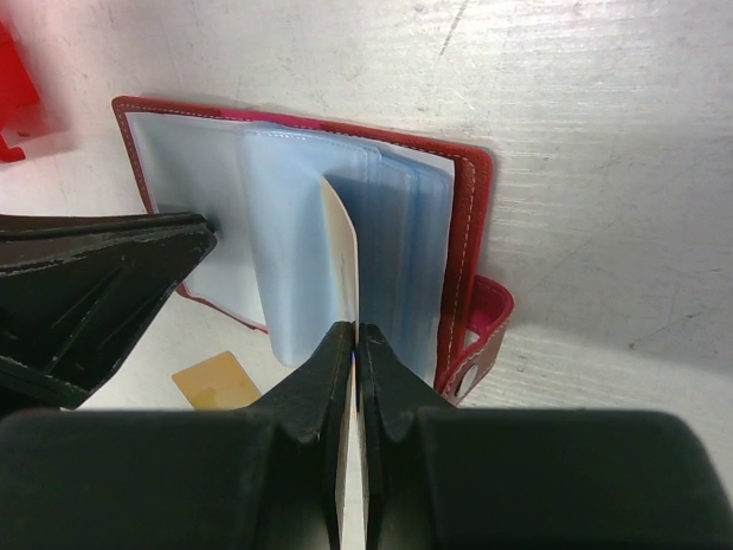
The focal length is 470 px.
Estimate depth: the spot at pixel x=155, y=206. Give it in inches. 8.9
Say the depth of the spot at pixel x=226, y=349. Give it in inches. 10.2
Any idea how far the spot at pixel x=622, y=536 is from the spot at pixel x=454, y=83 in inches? 4.7
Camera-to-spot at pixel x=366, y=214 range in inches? 6.2
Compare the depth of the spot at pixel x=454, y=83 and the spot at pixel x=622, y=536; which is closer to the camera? spot at pixel x=622, y=536
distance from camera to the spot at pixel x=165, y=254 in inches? 7.4
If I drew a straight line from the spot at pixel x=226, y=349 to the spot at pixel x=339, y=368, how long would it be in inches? 6.8
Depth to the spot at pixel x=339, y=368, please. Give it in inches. 4.0
